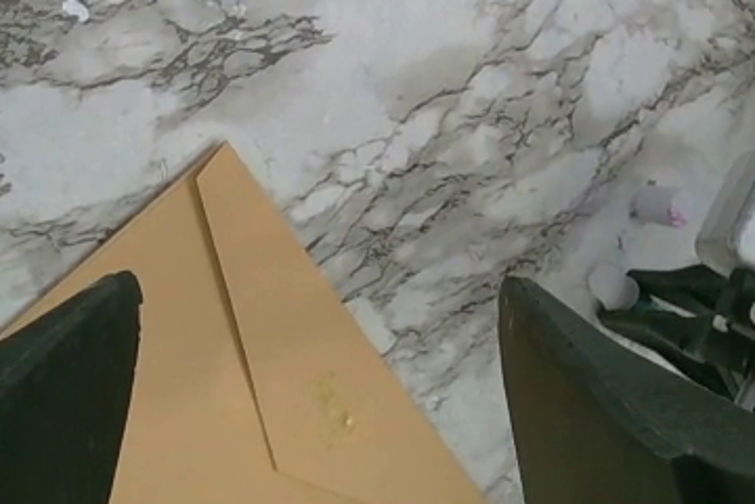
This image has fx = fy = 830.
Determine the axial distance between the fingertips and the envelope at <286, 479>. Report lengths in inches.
1.4
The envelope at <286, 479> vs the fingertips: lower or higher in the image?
Lower
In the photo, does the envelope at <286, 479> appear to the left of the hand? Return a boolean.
True
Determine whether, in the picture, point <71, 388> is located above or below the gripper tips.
Below
